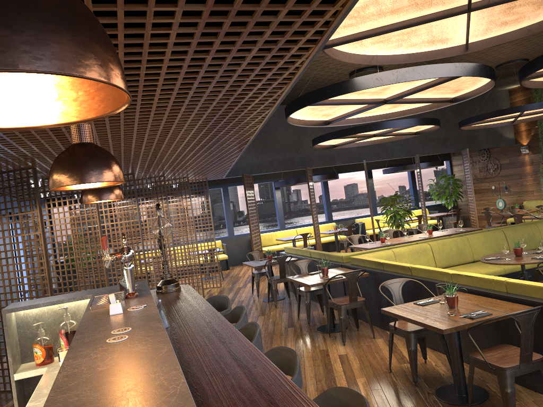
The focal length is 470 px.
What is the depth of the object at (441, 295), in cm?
430.7
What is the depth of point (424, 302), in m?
4.43
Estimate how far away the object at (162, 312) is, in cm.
340.9
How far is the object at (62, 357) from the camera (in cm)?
333.7
